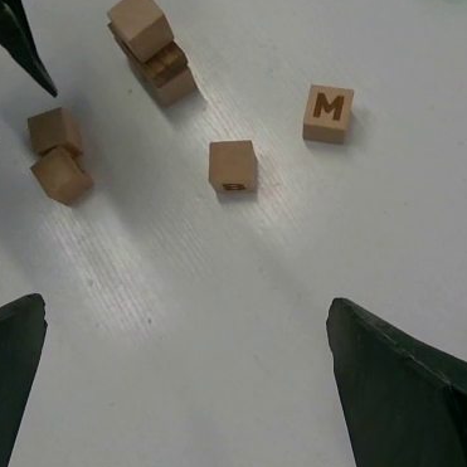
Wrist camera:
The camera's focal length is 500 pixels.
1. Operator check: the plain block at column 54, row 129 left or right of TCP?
left
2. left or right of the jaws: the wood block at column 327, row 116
right
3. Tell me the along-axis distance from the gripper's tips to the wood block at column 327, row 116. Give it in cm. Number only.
20.3
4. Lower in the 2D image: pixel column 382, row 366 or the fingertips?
pixel column 382, row 366
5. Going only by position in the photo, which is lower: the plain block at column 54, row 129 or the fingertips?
the fingertips
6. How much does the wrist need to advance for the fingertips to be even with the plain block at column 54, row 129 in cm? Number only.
22.7
